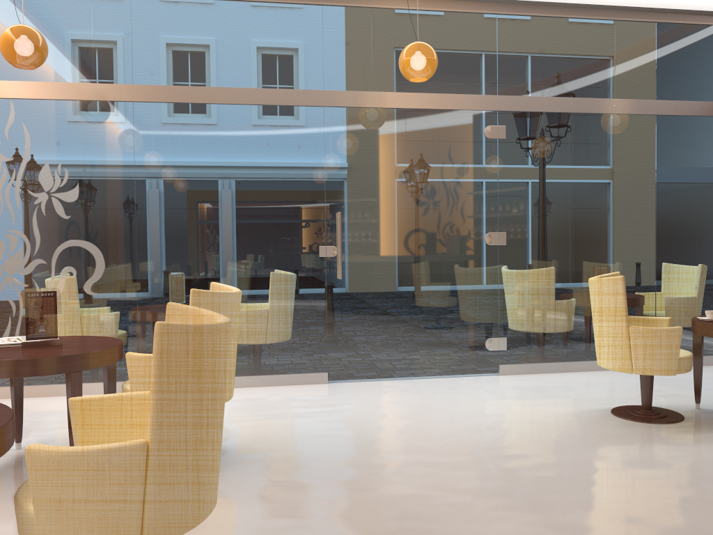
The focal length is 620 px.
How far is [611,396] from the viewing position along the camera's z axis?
5.02 meters

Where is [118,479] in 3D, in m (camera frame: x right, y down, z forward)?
(-0.67, 0.59, 1.73)

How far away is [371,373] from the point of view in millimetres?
5674

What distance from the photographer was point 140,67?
528 centimetres

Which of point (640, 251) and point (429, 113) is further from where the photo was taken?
point (640, 251)

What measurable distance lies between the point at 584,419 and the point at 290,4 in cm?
419

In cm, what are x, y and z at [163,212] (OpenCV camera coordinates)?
(-166, -48, 534)

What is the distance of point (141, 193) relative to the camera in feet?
17.4

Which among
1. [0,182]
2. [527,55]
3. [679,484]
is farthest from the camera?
[527,55]

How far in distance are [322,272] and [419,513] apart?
3010mm

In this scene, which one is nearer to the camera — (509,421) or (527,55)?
(509,421)

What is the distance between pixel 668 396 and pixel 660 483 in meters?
2.08

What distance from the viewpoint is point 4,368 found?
10.2 feet

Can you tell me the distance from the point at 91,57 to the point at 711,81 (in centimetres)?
585

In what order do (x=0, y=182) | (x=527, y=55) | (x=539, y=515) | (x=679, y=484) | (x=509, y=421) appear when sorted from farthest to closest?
(x=527, y=55)
(x=0, y=182)
(x=509, y=421)
(x=679, y=484)
(x=539, y=515)

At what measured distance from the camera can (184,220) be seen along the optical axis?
17.6ft

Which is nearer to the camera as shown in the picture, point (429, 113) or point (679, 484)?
point (679, 484)

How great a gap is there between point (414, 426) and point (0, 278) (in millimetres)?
3628

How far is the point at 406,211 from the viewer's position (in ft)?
18.7

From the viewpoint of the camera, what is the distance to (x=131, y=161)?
5288mm

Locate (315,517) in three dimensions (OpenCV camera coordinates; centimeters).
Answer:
(-19, 114, 280)

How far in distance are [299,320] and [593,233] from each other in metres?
2.96

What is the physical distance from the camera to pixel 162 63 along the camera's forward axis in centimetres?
530
